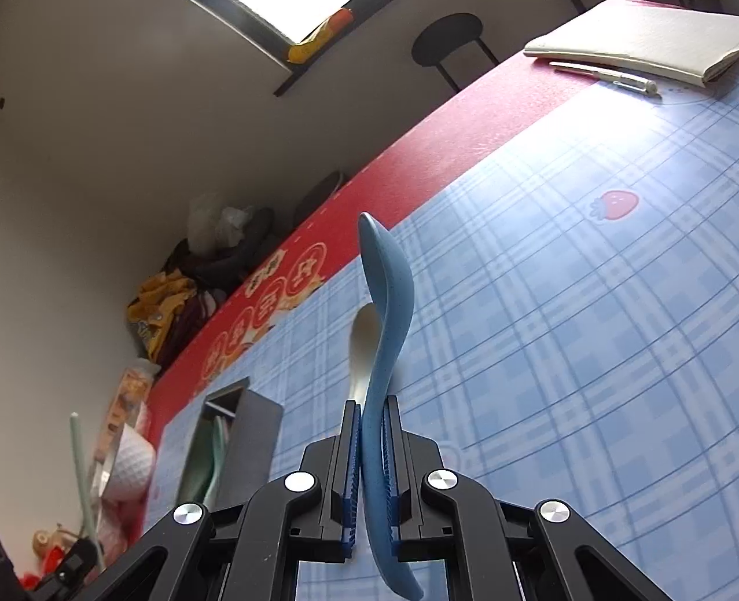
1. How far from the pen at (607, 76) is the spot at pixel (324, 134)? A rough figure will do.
101 centimetres
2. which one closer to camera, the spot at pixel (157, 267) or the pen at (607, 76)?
The pen at (607, 76)
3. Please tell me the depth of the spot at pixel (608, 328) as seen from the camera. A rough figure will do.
13 centimetres
